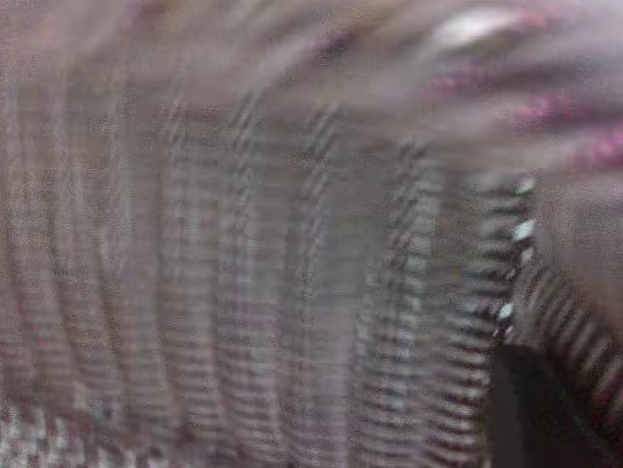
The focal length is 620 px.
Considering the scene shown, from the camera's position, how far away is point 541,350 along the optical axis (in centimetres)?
12.4

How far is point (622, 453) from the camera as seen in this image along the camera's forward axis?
0.111 m

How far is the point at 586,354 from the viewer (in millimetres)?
115

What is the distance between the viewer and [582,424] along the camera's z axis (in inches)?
3.74

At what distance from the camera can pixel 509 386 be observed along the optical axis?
10.9 cm

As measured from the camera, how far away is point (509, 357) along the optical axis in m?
0.116

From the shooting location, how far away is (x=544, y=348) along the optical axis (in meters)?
0.123

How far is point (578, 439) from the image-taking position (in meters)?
0.090

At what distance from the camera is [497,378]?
0.119 meters
